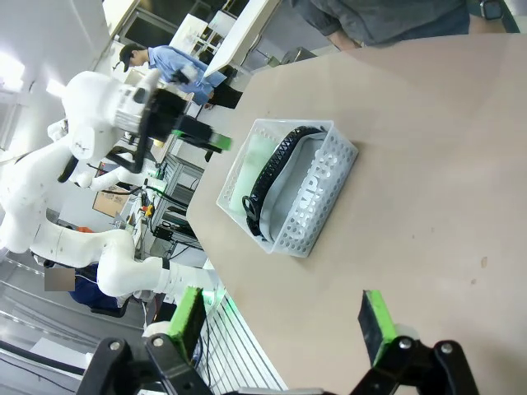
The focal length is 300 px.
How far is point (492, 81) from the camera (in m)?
0.278
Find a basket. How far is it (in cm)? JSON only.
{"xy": [332, 164], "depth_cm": 43.3}
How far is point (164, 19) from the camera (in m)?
4.466
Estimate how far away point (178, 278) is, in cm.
90.3
